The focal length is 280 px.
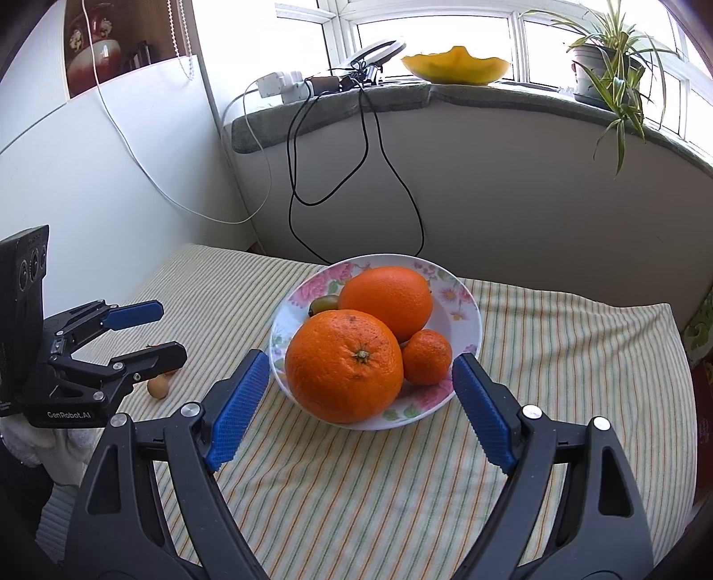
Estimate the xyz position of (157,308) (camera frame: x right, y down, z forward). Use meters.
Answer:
(-0.174, 0.023, 0.190)

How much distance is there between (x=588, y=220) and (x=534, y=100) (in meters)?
0.212

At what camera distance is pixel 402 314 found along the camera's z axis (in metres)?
0.196

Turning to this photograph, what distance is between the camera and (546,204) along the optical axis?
0.351 meters

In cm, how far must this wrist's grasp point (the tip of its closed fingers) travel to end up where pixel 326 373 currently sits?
2.6

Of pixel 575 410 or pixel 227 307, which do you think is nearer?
pixel 575 410

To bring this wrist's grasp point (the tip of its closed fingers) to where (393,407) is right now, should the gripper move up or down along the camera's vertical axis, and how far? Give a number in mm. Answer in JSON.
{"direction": "down", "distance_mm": 50}

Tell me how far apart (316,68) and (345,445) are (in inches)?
45.44

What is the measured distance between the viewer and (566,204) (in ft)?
1.087

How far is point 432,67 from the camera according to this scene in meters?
0.307

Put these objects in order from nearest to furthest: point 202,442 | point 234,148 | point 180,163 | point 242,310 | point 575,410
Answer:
point 202,442 → point 575,410 → point 242,310 → point 180,163 → point 234,148

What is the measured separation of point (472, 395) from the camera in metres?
0.088

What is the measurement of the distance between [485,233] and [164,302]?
1.773 feet

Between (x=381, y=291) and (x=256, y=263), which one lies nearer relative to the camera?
(x=381, y=291)

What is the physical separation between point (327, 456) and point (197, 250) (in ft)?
1.414

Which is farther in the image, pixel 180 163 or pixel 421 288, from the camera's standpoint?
pixel 180 163

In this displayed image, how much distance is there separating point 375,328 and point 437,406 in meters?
0.067

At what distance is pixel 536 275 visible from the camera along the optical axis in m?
0.437

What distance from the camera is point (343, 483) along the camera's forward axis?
0.509ft

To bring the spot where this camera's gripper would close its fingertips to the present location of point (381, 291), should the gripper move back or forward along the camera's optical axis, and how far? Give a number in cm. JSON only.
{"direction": "forward", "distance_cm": 7.1}

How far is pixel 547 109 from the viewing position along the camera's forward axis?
0.844ft

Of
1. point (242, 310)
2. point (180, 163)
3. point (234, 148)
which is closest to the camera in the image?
point (242, 310)

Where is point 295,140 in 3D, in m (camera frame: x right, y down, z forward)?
(-0.107, -0.242, 0.418)

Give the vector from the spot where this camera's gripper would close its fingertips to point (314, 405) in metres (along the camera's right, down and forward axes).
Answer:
(-0.027, 0.035, 0.018)

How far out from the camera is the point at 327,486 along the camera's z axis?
155 millimetres

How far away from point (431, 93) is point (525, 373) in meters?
0.361

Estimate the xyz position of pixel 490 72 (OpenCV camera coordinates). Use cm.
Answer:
(20.2, -32.0, 29.1)
